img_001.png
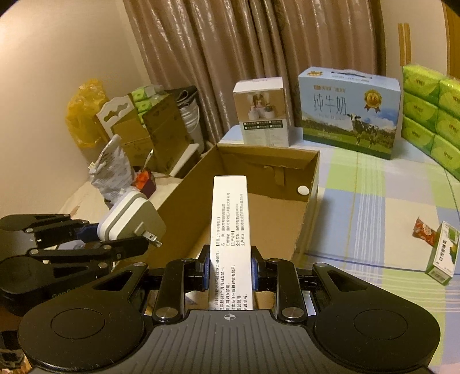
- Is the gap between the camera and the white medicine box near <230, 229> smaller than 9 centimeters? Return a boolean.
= false
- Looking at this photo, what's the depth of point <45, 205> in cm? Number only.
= 111.0
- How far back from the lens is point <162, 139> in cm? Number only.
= 119.5
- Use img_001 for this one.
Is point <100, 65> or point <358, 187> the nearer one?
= point <358, 187>
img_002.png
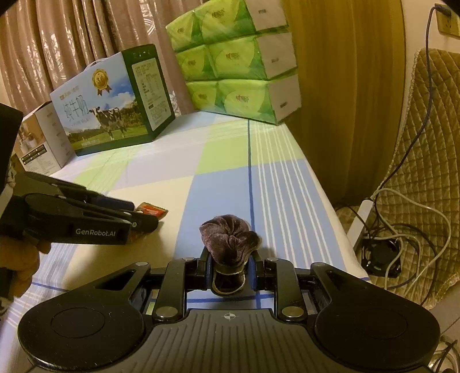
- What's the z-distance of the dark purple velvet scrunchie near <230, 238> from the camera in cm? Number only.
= 12.4
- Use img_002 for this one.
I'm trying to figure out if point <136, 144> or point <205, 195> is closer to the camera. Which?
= point <205, 195>
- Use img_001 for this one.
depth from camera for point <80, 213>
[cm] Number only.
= 114.1
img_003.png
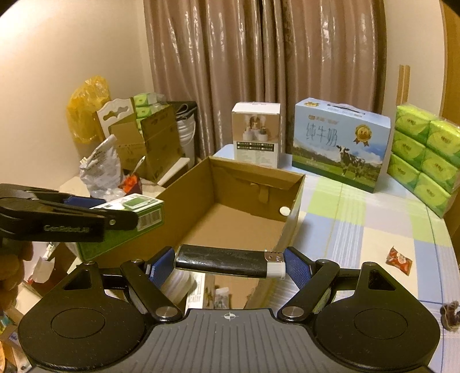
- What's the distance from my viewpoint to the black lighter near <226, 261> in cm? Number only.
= 13.1
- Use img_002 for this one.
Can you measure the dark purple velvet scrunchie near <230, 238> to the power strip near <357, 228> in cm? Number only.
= 43.4
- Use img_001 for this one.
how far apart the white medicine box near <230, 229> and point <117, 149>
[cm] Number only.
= 110.8
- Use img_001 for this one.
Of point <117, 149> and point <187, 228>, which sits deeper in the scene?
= point <117, 149>
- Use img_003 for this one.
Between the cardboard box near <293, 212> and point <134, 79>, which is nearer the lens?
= cardboard box near <293, 212>
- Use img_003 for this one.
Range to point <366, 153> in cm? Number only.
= 47.6
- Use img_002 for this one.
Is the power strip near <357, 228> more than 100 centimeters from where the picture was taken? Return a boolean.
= false
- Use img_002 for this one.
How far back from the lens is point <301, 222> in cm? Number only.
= 19.6
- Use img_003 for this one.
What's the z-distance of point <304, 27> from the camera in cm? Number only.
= 99.1
